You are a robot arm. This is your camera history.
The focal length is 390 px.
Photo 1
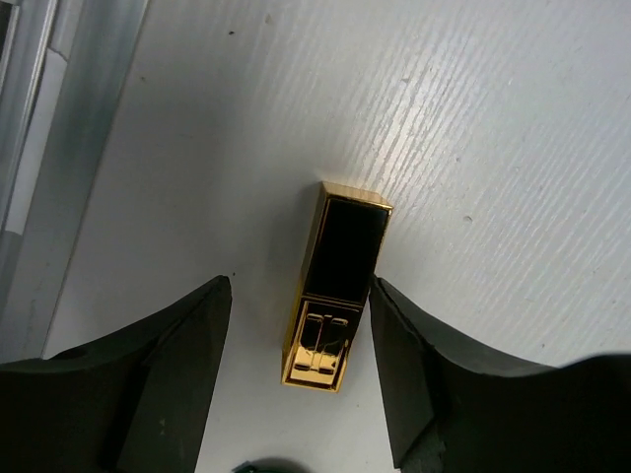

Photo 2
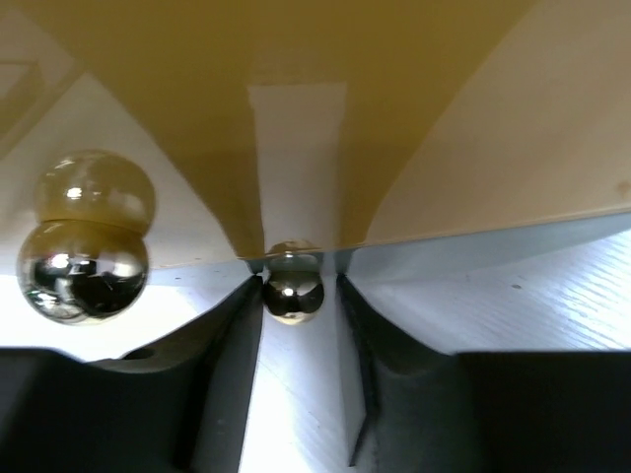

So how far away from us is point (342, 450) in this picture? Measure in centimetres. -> around 18.0 cm
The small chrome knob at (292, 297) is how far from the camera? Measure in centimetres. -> around 13.5 cm
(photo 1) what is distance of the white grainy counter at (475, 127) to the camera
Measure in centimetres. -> around 14.0 cm
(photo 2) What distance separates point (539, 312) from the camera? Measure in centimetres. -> around 15.3 cm
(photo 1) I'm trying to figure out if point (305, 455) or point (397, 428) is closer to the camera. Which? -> point (397, 428)
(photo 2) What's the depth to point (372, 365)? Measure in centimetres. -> around 6.9 cm
